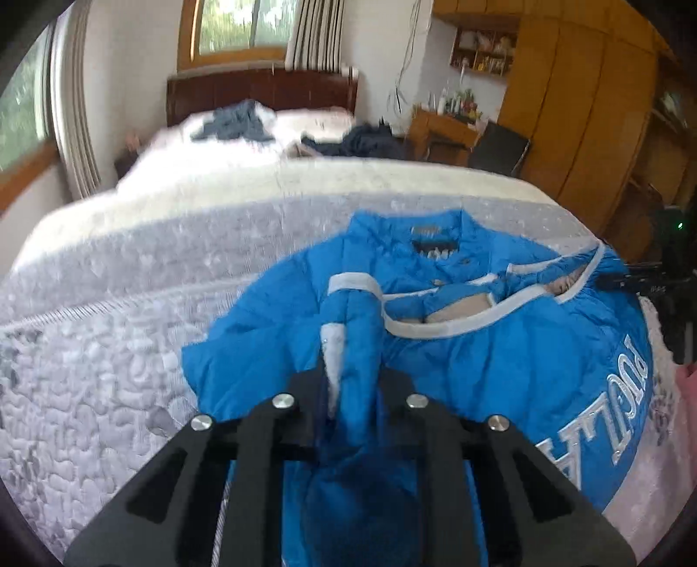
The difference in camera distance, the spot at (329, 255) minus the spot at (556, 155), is -96.1 centimetres.
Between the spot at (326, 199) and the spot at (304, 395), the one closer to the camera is the spot at (304, 395).
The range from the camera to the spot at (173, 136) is 150.5 centimetres.
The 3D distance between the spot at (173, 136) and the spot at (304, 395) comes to 231.9 centimetres.
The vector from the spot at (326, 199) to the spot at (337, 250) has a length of 15.1 centimetres.
